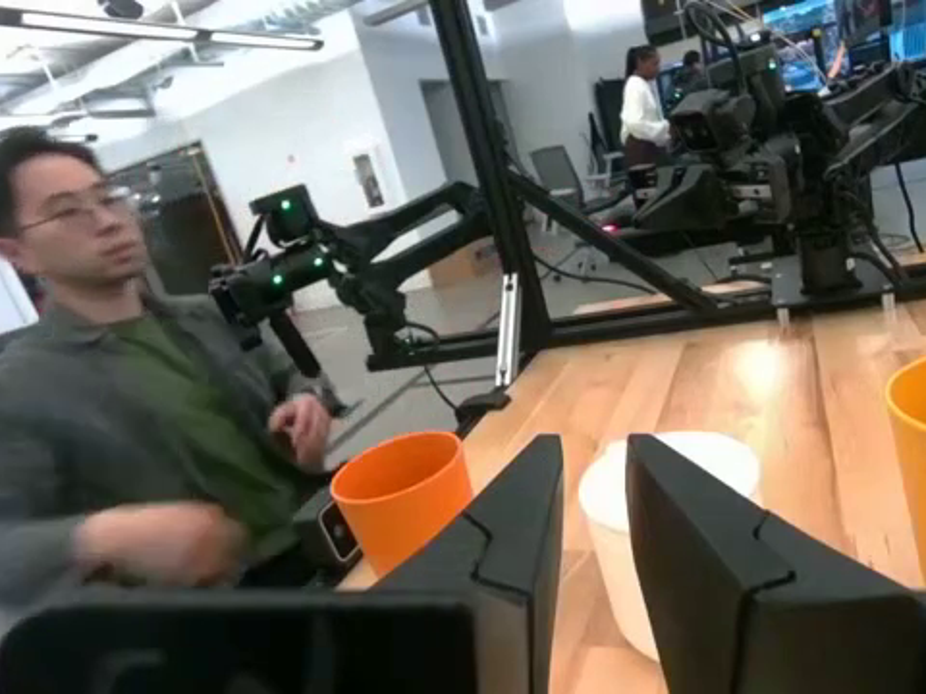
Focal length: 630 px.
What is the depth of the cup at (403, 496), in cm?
33.7
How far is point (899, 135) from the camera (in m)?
0.658
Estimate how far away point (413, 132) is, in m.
5.156
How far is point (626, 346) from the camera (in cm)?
76.0
